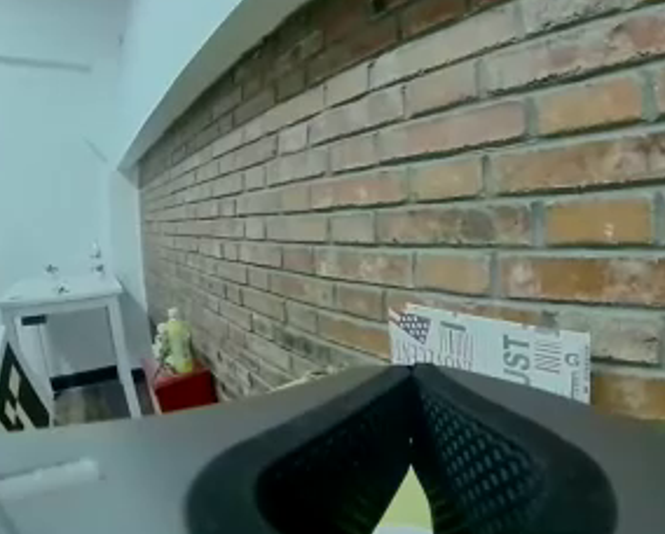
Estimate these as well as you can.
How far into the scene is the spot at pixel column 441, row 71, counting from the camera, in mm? 382 mm
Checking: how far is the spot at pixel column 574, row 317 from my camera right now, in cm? 30.6 cm
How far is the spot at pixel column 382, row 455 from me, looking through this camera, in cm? 10.1 cm
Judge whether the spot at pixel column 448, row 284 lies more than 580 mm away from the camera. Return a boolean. false
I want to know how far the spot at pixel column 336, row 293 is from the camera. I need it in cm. 62.0 cm
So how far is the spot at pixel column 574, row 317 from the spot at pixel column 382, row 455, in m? 0.305 m
